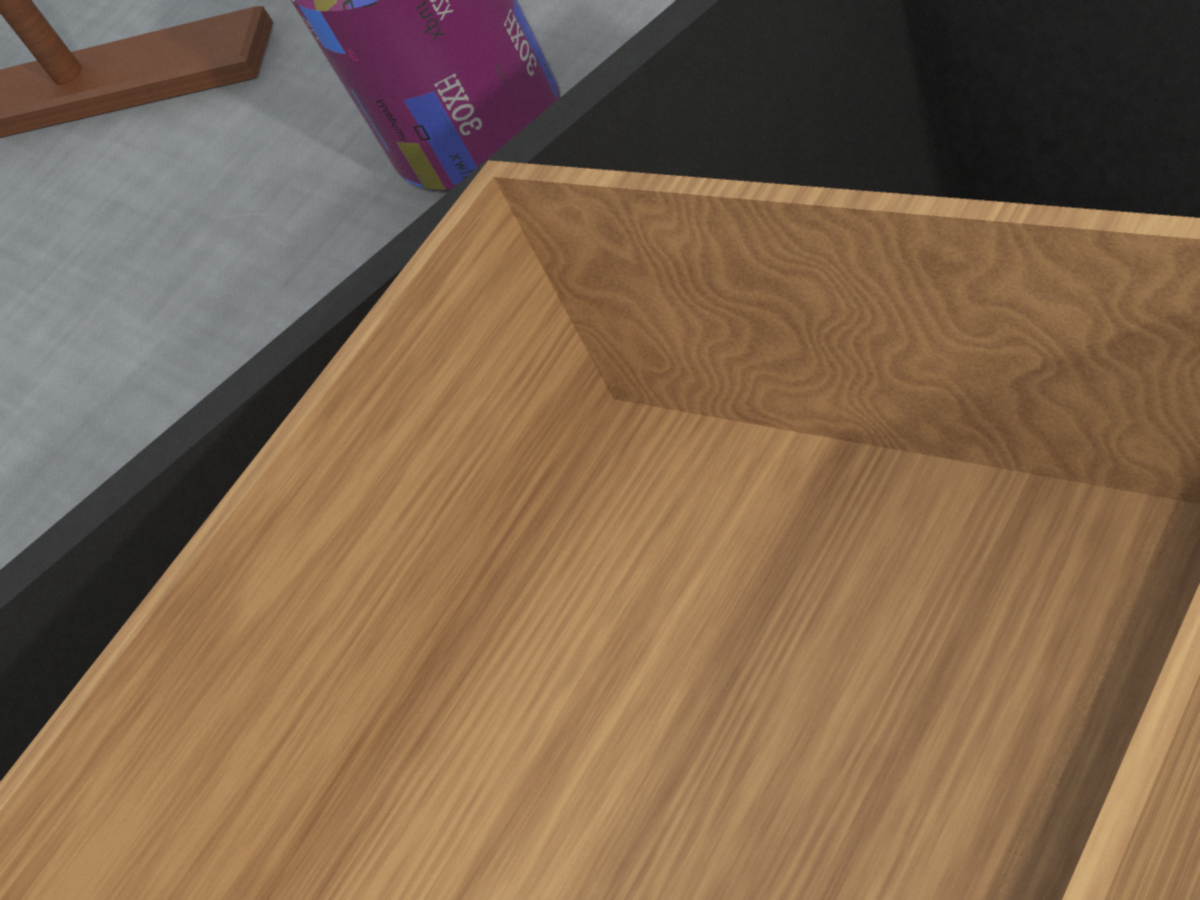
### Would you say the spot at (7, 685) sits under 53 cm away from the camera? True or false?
True

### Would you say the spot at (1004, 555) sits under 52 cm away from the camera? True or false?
True

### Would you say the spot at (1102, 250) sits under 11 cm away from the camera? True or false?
False

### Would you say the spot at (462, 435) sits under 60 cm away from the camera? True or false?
True

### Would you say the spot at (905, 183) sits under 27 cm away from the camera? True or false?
False

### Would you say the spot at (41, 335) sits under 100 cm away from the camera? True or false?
True

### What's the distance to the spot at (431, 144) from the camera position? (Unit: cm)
About 53.8 cm

